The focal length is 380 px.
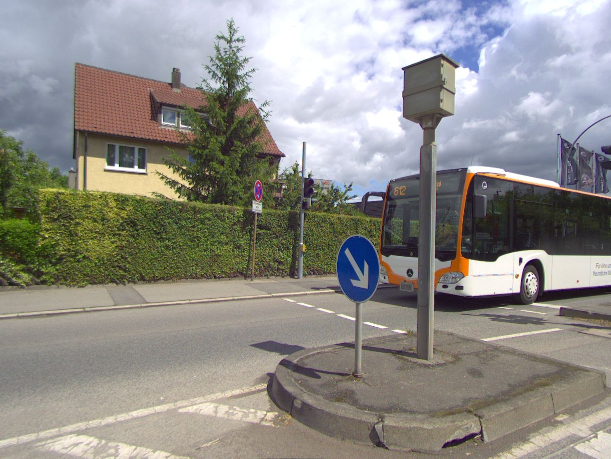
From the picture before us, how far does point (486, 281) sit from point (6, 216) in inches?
469

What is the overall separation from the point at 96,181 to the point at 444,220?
18.3 meters

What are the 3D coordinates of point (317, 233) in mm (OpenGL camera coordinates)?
(383, -123, -12728)

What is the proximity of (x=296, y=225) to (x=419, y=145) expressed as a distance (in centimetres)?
836

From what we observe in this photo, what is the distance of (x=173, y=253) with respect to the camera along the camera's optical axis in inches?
392

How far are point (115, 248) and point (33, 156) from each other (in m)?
3.20

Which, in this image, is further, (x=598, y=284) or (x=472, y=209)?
(x=598, y=284)

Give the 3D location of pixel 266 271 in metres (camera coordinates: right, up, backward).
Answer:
(-1.22, -1.27, -11.73)

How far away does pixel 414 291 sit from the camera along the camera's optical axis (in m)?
4.12

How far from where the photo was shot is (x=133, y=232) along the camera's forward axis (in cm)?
935

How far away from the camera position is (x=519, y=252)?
9015 millimetres

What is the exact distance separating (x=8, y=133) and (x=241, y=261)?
6.70m

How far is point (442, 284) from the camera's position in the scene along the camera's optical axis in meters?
8.19

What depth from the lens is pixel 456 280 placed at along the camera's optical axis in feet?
26.2

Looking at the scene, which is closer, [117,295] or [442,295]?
[117,295]

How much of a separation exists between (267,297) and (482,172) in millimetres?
5422

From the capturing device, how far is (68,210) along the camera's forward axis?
852cm

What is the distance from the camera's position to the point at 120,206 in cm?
915

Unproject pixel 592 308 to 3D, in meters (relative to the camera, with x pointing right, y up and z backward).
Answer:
(5.38, -1.43, -7.26)

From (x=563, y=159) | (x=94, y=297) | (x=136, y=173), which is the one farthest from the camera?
(x=563, y=159)

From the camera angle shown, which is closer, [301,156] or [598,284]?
[301,156]

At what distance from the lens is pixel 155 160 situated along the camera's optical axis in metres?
21.9

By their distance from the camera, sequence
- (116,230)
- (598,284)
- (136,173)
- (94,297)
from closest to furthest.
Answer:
(94,297)
(116,230)
(598,284)
(136,173)
